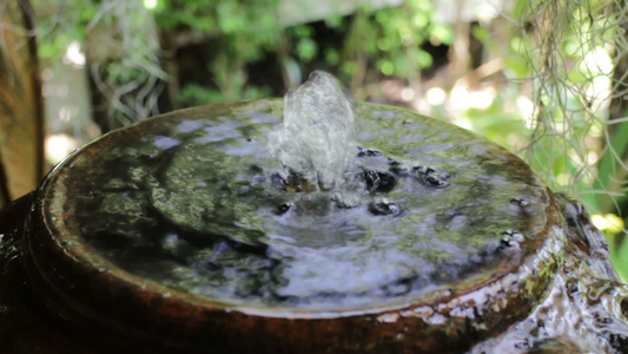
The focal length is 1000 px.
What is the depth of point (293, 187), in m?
0.813
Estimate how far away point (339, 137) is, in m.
0.854
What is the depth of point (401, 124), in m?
0.921
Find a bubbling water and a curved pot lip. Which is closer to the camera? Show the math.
Bubbling water: pixel (317, 132), depth: about 86.1 cm
Curved pot lip: pixel (111, 273), depth: about 64.6 cm
Depths: 64.6 < 86.1
Closer: curved pot lip
